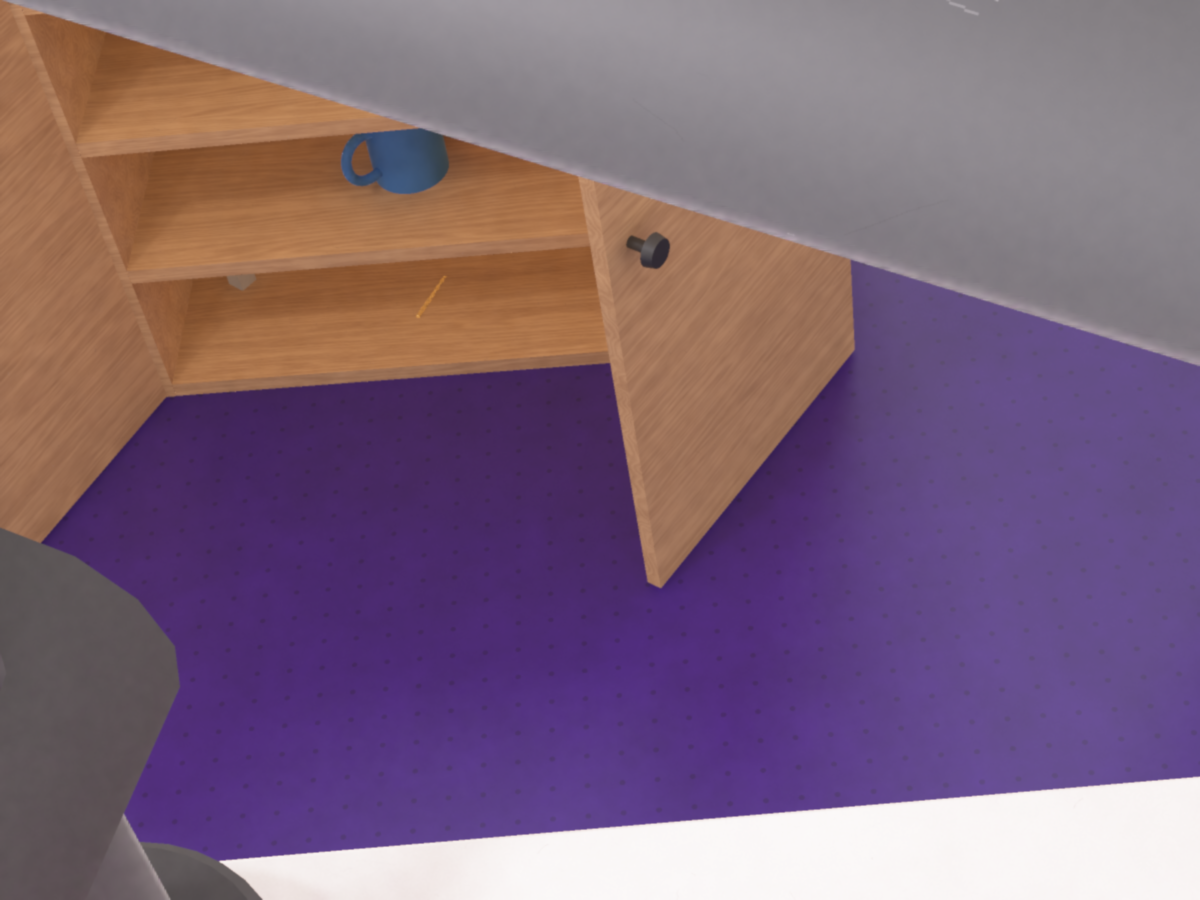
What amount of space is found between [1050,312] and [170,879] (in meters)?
0.459

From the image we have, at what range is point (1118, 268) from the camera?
0.251 metres

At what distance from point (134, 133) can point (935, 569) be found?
795 millimetres

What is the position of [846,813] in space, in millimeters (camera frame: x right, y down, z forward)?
(80, 117, 684)

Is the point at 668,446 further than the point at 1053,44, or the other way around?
the point at 668,446

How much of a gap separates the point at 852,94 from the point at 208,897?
47.0 centimetres

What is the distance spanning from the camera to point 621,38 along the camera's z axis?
24.6 centimetres

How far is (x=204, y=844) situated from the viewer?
5.724ft

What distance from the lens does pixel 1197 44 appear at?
0.235 m

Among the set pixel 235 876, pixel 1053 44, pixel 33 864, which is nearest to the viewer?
pixel 1053 44

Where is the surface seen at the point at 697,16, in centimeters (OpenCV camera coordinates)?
(1.1, -5.0, 24.3)

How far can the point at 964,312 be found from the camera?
6.688 feet

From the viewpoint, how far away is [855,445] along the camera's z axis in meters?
1.944

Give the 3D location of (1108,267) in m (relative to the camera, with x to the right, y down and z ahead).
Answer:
(0.060, -0.022, 0.251)

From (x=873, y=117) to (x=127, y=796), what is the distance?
36.3 centimetres

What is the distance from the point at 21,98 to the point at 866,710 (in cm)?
87.4

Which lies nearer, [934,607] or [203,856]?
[203,856]

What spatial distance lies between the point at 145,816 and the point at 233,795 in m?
0.075

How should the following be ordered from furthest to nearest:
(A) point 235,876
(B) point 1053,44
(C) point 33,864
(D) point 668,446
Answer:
1. (D) point 668,446
2. (A) point 235,876
3. (C) point 33,864
4. (B) point 1053,44

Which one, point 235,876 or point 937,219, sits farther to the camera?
point 235,876

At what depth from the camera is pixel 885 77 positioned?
9.51 inches

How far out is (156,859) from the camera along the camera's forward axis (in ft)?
2.177

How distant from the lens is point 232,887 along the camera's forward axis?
0.653m
